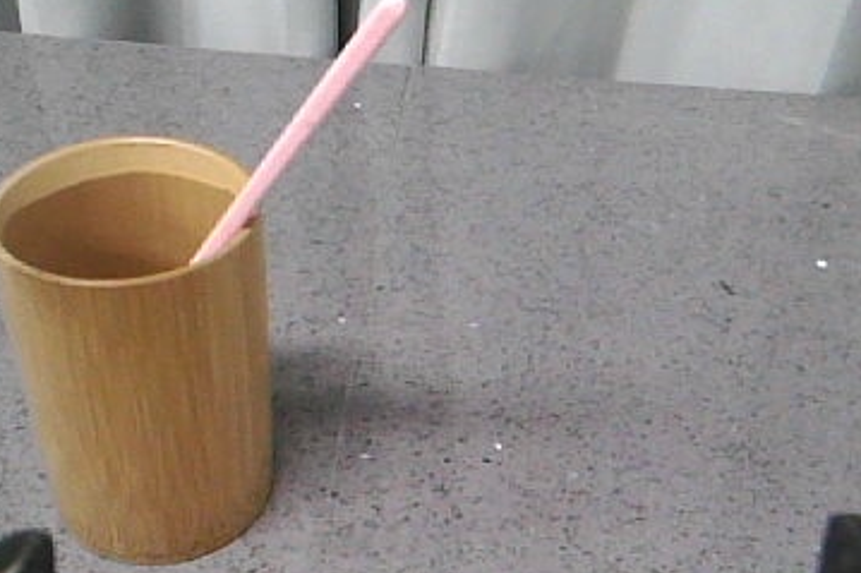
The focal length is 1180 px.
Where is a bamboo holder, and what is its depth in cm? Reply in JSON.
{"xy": [142, 351], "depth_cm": 34.9}
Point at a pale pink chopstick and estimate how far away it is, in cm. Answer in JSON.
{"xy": [387, 15], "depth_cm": 30.4}
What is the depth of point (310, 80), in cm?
68.6
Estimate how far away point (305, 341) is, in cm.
51.2
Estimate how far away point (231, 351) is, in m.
0.371
